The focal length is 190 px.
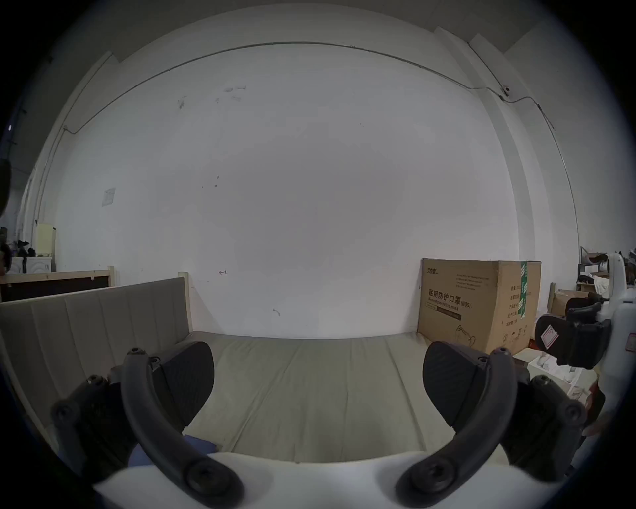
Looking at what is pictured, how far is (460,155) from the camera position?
45.02 inches

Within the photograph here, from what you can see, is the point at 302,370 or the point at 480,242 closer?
the point at 302,370

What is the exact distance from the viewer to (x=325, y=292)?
1.091 m

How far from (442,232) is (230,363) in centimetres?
149.4

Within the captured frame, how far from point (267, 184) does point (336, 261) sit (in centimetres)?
62.8

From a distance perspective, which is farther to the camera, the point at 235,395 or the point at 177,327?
the point at 177,327

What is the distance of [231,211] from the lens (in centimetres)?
105.9

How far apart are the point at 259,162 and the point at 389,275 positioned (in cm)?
109.0

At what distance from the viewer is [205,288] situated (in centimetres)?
104.2

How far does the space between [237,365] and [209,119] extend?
166.0cm

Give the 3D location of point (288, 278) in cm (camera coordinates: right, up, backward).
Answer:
(-17.2, -13.4, -107.8)

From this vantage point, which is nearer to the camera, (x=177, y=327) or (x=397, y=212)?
(x=177, y=327)

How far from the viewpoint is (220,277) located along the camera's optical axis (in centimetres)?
105.1

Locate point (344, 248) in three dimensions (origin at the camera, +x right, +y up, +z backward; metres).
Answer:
(0.151, 0.043, -1.101)

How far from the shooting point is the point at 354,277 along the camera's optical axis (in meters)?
1.103

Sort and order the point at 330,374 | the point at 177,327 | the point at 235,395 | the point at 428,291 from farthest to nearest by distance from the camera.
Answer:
1. the point at 428,291
2. the point at 177,327
3. the point at 330,374
4. the point at 235,395

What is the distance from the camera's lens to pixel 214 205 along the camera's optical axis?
3.449 feet

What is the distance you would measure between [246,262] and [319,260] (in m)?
0.432

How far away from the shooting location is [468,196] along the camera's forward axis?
1.145m

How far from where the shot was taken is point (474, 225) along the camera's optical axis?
1.146 m

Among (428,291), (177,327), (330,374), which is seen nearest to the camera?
(330,374)

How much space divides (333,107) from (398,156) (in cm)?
59.9

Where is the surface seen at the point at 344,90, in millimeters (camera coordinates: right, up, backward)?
(209, 1311, -1112)
